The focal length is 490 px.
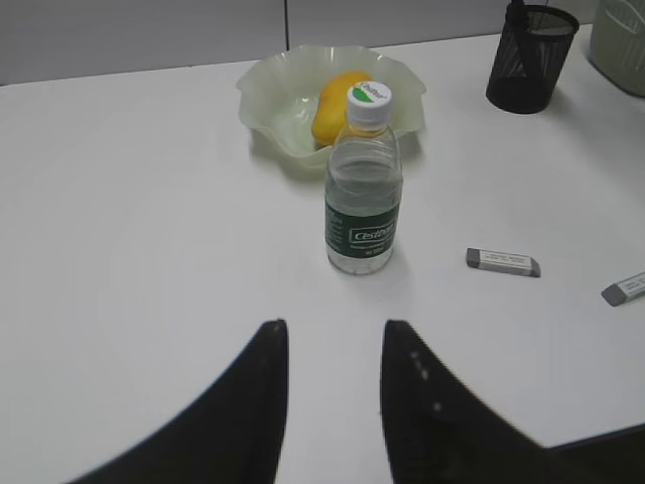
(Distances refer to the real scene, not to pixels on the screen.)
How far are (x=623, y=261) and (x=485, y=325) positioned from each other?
0.15 meters

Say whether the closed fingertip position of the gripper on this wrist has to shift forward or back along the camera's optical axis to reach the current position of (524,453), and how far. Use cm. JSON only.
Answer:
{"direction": "back", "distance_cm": 5.2}

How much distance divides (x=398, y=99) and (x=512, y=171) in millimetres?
150

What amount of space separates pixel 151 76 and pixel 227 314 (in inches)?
15.77

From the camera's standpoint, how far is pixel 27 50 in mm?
622

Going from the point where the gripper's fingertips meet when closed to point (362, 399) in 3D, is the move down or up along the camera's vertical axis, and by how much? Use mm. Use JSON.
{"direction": "down", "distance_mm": 93}

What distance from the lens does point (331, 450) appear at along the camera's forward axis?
0.34 metres

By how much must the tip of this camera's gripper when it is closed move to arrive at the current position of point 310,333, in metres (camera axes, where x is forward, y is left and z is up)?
(0.279, 0.012, -0.053)

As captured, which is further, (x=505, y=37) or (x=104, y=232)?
(x=505, y=37)

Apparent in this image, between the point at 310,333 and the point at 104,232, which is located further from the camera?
the point at 104,232

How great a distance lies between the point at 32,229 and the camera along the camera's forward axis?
1.564 ft

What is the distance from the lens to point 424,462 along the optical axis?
0.08 meters

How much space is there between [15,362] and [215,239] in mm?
183

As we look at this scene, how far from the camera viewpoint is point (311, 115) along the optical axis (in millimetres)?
599

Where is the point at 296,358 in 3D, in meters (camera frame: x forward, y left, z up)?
(0.384, 0.020, -0.104)

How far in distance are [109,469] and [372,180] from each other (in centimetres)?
31.4

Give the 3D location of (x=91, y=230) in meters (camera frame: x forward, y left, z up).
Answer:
(0.476, 0.221, -0.006)

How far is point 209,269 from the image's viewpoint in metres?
0.44

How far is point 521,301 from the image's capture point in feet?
1.38

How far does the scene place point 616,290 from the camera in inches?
16.46

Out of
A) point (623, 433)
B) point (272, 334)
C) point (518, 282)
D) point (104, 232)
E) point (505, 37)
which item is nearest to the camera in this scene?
point (272, 334)

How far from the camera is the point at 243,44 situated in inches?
26.70

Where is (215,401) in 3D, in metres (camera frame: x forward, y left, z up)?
(0.081, 0.018, -0.029)

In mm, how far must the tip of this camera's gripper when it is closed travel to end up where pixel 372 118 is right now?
239

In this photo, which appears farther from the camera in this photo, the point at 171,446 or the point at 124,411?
the point at 124,411

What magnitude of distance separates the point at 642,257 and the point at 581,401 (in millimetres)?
169

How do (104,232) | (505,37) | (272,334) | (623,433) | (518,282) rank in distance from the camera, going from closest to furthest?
(272,334) < (623,433) < (518,282) < (104,232) < (505,37)
